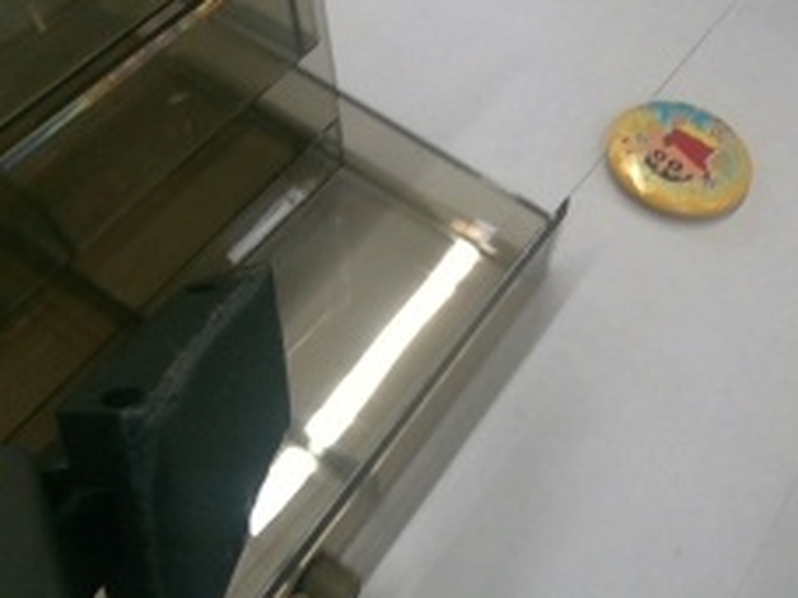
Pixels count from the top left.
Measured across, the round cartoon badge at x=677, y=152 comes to 4.3 centimetres.
